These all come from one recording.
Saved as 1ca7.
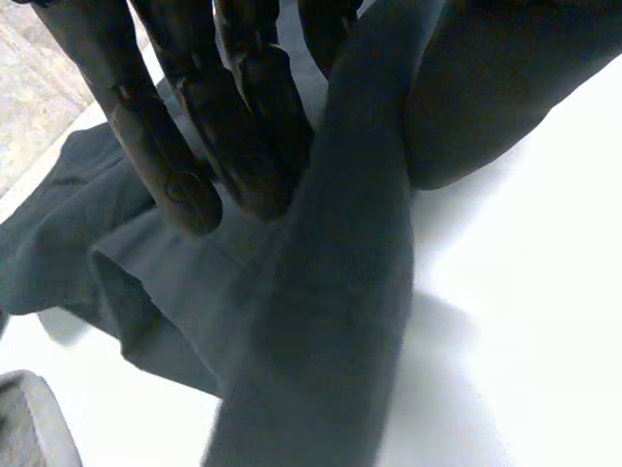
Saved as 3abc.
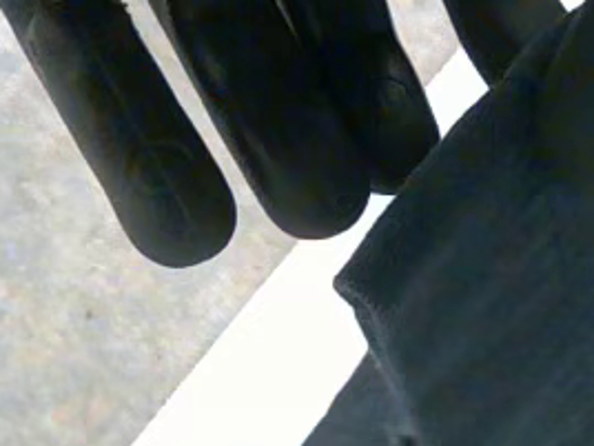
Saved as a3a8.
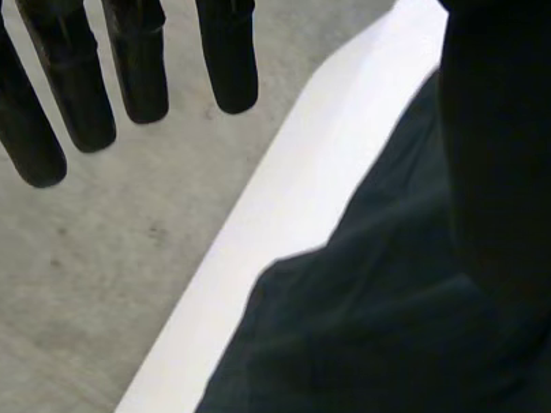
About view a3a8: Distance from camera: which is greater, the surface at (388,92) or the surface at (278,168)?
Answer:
The surface at (278,168).
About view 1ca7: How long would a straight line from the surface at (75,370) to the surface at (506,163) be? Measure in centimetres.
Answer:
30.1 centimetres.
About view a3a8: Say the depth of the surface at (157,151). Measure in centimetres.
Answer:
71.9 centimetres.
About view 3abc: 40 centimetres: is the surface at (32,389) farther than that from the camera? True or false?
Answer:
True.
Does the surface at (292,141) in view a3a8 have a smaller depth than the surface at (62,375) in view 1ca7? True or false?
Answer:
False.
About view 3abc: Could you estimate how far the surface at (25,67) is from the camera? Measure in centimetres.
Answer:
70.8 centimetres.
